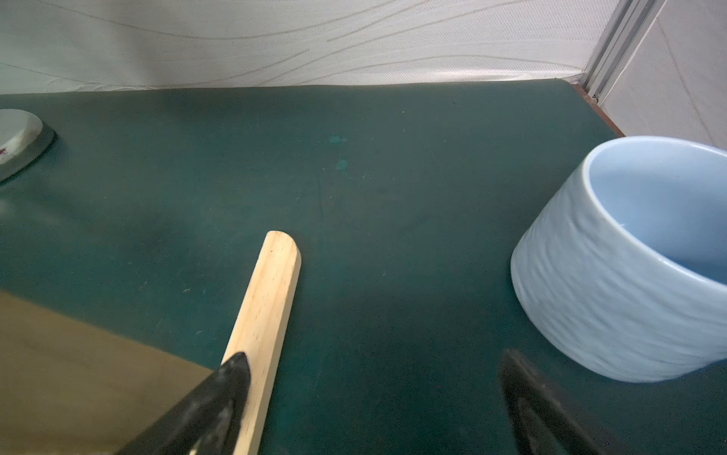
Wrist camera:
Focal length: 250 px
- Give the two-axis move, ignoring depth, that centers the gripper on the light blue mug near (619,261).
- right 0.109 meters, up 0.023 meters
